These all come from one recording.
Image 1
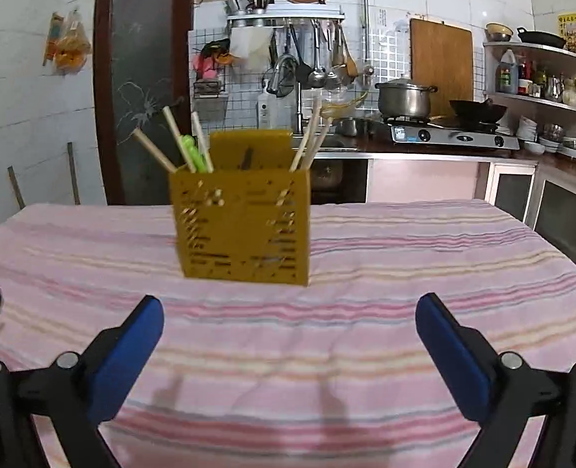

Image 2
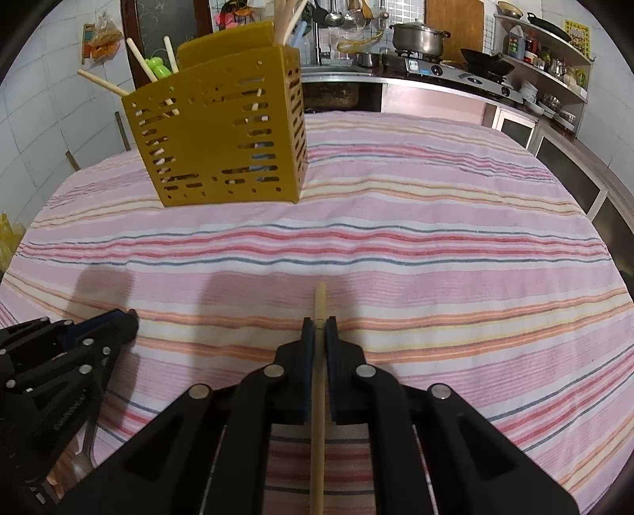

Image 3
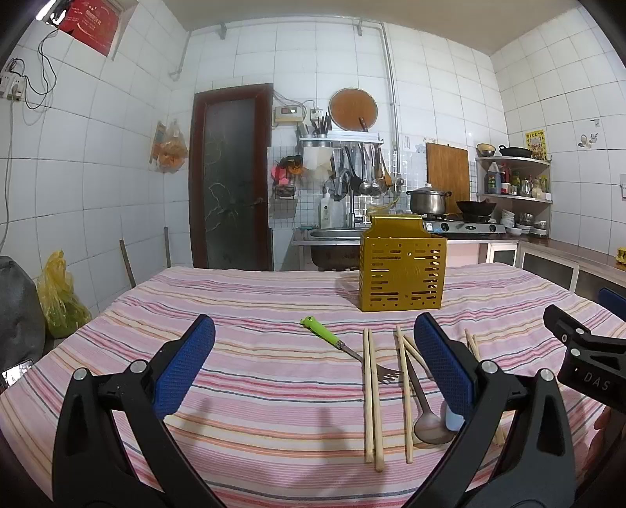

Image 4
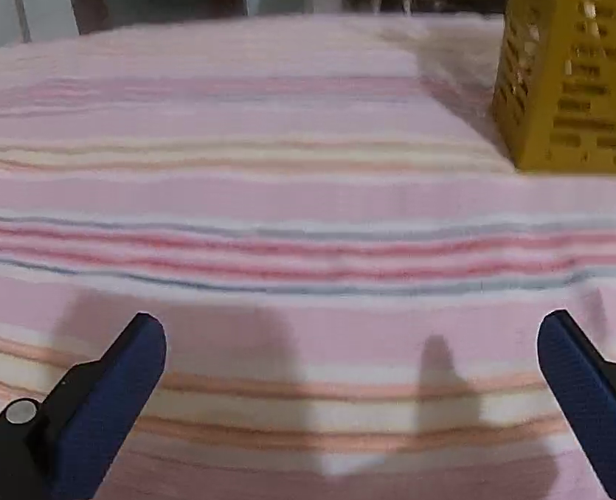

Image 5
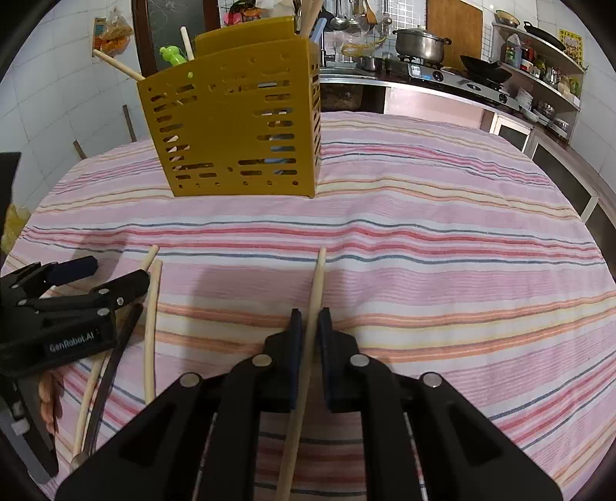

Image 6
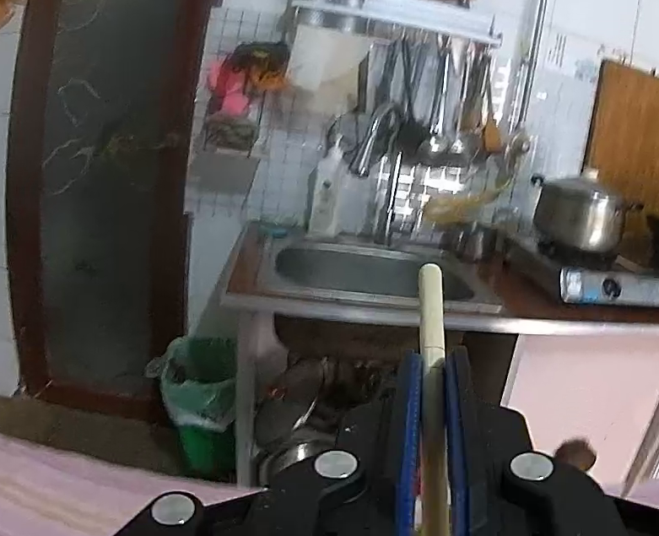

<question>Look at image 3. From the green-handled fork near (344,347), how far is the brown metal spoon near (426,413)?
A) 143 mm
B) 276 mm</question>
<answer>A)</answer>
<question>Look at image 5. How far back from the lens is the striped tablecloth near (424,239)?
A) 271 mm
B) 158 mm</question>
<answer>B)</answer>
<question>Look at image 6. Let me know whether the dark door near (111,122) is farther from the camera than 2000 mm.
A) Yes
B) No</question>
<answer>B)</answer>
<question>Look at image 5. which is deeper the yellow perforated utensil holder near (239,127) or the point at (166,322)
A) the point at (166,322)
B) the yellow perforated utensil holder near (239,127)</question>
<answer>B)</answer>
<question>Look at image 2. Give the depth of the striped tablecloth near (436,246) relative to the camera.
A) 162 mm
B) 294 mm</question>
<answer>A)</answer>
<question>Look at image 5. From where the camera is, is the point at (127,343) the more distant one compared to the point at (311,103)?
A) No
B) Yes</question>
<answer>A)</answer>
